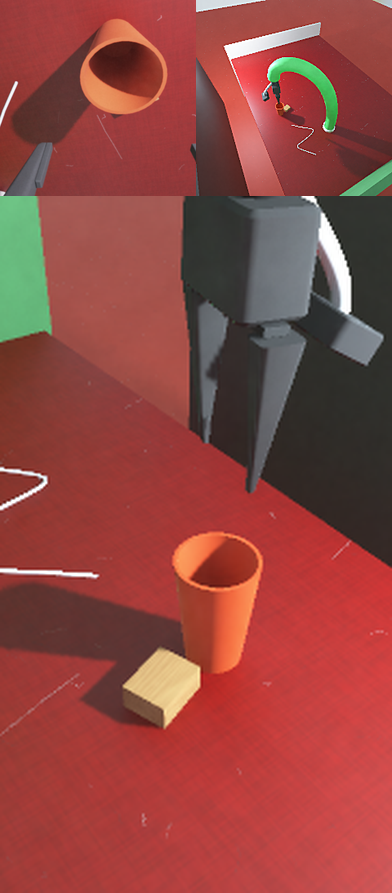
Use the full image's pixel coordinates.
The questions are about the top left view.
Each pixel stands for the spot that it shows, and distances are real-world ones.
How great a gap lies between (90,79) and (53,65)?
0.332 ft

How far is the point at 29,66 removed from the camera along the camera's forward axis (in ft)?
0.92

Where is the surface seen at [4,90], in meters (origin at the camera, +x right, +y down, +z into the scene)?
(-0.128, -0.010, 0.300)

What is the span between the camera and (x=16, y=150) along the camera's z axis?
36.1cm

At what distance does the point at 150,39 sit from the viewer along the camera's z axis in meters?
0.26

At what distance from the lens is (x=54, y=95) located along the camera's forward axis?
30.3 cm

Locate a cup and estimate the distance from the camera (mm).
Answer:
[122,70], 241 mm

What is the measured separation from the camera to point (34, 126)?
0.33 metres

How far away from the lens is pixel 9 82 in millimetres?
293

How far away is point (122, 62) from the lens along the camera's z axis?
0.834 feet

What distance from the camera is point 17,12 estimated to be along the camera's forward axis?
24.4 cm

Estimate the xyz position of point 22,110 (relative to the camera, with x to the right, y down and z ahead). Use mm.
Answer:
(-110, 18, 317)
